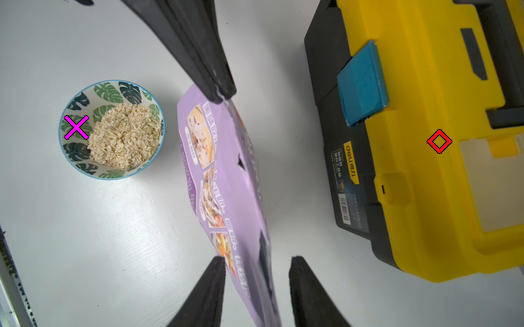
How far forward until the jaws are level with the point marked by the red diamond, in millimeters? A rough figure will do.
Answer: approximately 76 millimetres
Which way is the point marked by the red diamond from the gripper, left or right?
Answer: right
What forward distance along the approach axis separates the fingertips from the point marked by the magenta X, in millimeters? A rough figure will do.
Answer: approximately 167 millimetres
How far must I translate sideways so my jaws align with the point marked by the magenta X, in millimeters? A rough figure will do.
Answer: left 237 millimetres
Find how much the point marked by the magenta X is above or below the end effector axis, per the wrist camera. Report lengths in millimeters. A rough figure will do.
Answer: up 17 millimetres
